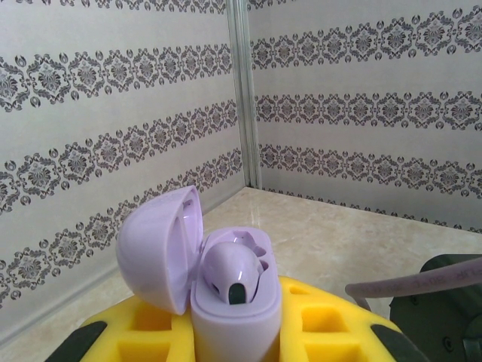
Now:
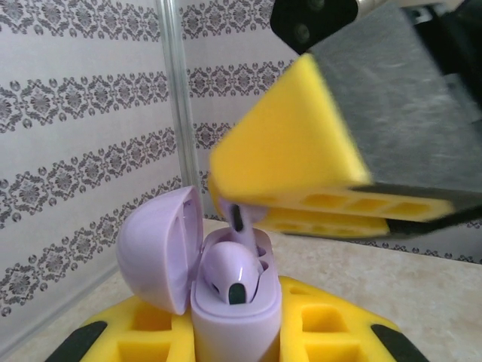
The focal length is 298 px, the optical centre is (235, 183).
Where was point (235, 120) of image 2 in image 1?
[296, 91]
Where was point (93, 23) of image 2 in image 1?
out of view
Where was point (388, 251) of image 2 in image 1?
[460, 231]
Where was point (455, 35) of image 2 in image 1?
out of view
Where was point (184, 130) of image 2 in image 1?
[246, 103]
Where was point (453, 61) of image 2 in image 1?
out of view
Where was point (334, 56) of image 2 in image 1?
out of view
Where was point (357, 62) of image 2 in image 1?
out of view
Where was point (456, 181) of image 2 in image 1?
out of view
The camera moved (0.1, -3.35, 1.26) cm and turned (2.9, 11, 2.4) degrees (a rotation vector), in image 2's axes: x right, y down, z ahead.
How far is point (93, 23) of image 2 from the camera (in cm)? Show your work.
Match in image 1: out of view, so can't triangulate
Depth ≈ 53.9 cm
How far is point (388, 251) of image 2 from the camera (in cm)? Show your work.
Match in image 1: (460, 231)
Lens distortion: small
With the camera's turn undone = (460, 231) rotated by (-2.9, -11, -2.4) degrees = (384, 233)
Parallax in y = 233 - 251 = -18 px
Pixels from centre = 233 - 183 = 50 px
Depth = (focal length × move down - pixels from centre × move ahead) / parallax = (298 × (-3.35) - 50 × 1.26) / (-18) = (-998.3 - 63) / (-18) = -1061.3 / (-18) = 59.0 cm
